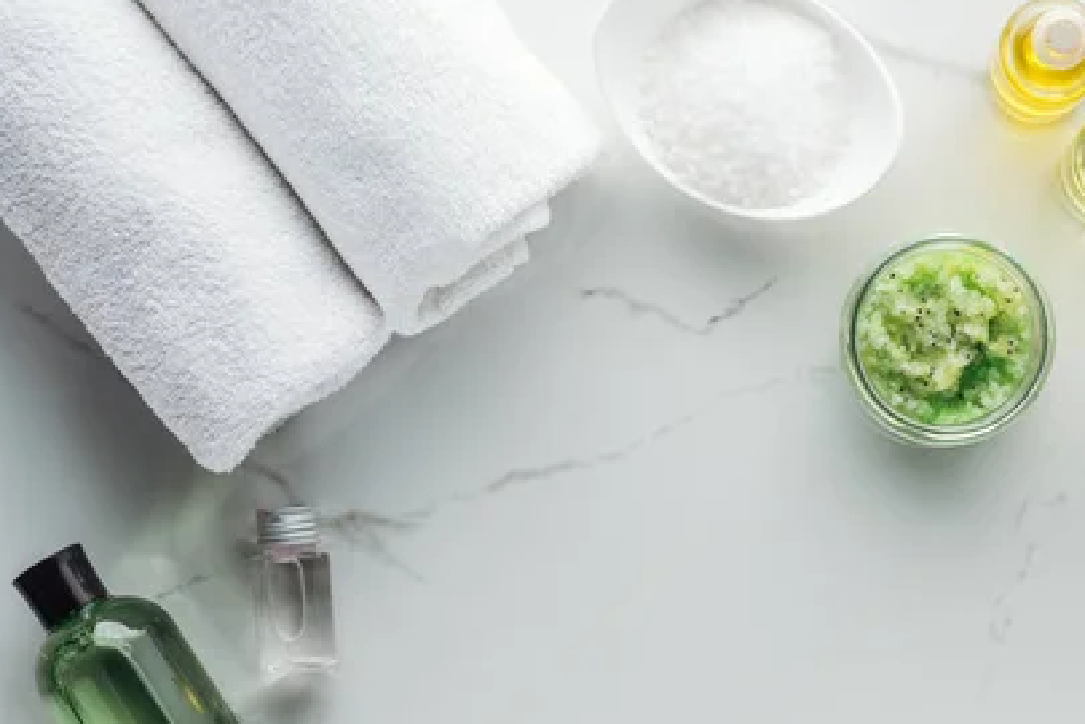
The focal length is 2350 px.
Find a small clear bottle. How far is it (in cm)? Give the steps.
Position in the image: (293, 593)
Edges: (287, 508), (298, 671)
Size in the image = sqrt((298 - 287)^2 + (671 - 508)^2) = 163 px
True size ≈ 6.1 cm
Depth = focal length * true size / size in the image = 2350 * 6.1 / 163 = 87.9 cm
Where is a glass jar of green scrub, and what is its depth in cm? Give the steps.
Position in the image: (947, 341)
Edges: (855, 390), (1040, 293)
Size in the image = sqrt((1040 - 855)^2 + (390 - 293)^2) = 209 px
True size ≈ 7.5 cm
Depth = focal length * true size / size in the image = 2350 * 7.5 / 209 = 84.3 cm
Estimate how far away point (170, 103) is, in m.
0.793
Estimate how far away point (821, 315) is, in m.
0.892
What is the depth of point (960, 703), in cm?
90.1
